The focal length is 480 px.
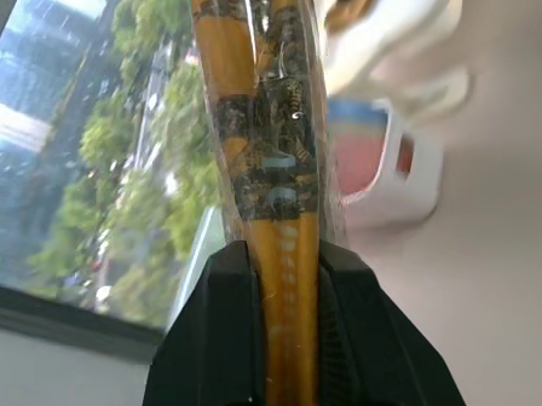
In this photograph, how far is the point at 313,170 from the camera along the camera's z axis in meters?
0.086

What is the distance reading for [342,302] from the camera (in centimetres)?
7.1

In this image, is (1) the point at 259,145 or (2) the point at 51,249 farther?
(2) the point at 51,249

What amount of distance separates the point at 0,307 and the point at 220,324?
807mm

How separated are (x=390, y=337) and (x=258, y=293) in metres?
0.021

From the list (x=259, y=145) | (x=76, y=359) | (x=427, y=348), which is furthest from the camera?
(x=76, y=359)

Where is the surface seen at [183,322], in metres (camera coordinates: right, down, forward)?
(-0.013, 0.018, 0.069)

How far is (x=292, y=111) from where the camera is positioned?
0.089m

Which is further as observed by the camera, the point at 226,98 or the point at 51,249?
the point at 51,249

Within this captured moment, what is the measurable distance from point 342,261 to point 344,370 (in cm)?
2.1

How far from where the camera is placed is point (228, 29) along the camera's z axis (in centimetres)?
9.2

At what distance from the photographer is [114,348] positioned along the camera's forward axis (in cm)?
78.6

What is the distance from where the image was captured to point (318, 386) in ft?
0.242

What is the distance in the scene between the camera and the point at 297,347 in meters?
0.075

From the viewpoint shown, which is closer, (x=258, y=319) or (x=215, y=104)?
(x=258, y=319)

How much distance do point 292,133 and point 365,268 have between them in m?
0.027

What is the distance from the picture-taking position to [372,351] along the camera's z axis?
0.064 metres

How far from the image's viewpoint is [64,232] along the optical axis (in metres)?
0.810

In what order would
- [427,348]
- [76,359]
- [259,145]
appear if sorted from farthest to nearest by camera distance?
1. [76,359]
2. [259,145]
3. [427,348]

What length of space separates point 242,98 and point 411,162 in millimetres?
380

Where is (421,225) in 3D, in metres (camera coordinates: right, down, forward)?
(0.142, 0.021, 0.464)

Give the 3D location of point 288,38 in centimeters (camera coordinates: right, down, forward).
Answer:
(0.3, -3.2, 9.2)

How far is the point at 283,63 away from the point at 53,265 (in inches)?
32.25
